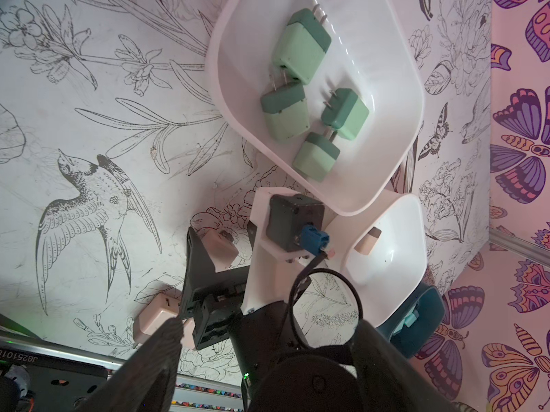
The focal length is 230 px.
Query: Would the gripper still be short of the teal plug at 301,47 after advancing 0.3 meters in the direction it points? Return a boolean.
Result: False
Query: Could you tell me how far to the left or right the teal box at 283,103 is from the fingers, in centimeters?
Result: It comes to 1.4 centimeters right.
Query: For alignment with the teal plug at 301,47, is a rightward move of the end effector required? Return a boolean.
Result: True
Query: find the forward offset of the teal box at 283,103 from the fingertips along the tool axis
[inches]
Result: 7.2 inches along the approach axis.
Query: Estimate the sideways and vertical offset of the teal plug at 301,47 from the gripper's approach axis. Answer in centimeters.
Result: You'd move 3.1 centimeters right and 11.1 centimeters up.
